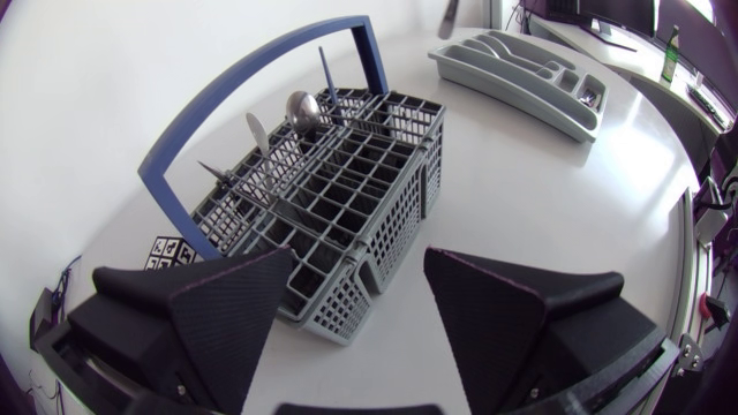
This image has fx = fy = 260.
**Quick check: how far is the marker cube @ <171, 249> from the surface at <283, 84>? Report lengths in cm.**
~51.2 centimetres.

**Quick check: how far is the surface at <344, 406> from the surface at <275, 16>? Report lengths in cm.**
~72.1 centimetres.

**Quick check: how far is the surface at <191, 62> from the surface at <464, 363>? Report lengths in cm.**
~64.3 centimetres.

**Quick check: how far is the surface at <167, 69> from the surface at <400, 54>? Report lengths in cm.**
~57.2 centimetres.

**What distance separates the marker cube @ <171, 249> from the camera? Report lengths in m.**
~0.250 metres.

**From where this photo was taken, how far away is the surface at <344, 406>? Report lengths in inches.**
~6.8 inches.

